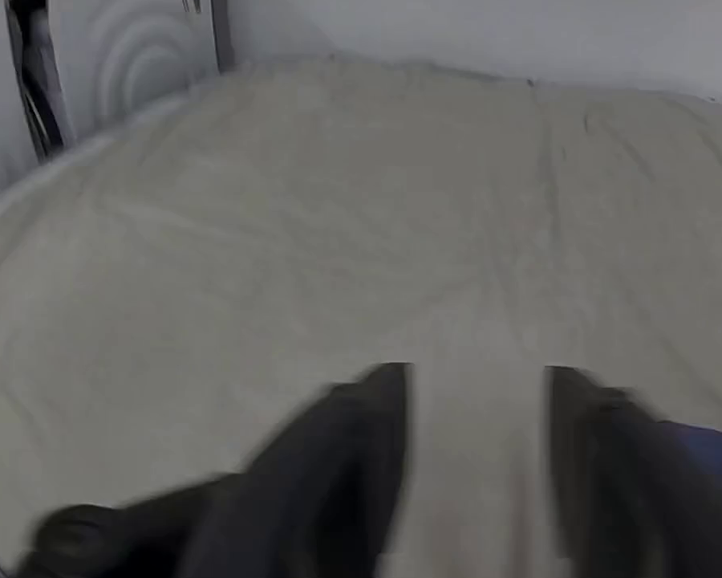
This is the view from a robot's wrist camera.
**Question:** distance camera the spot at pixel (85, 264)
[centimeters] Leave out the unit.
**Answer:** 46.0

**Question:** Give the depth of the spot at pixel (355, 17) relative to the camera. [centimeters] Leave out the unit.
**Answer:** 111.1

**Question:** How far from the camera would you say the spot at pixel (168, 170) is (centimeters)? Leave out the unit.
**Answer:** 61.3

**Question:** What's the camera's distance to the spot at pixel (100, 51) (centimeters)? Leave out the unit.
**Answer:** 87.2

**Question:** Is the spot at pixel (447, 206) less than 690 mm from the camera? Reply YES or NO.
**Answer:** YES.

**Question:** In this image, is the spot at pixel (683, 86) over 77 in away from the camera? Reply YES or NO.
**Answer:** NO.

